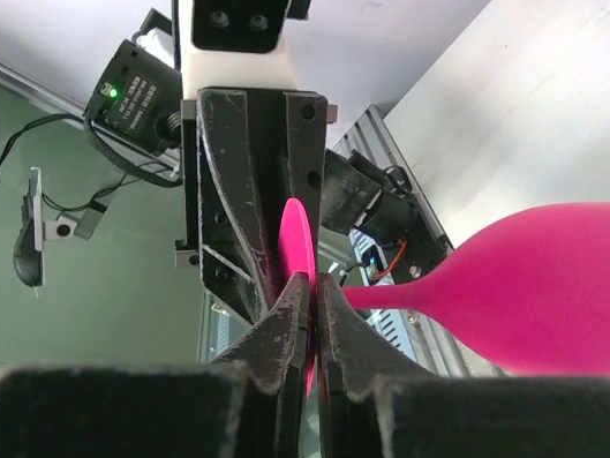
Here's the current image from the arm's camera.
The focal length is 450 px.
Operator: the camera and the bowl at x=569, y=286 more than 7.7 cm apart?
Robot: Yes.
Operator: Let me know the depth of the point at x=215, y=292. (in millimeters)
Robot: 229 mm.
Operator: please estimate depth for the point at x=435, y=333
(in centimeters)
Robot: 46.3 cm.
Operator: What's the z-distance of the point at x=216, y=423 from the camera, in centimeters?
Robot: 3.2 cm.
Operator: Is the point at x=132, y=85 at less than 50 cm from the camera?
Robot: Yes.
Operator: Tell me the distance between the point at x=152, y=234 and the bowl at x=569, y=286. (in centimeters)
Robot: 112.5 cm.
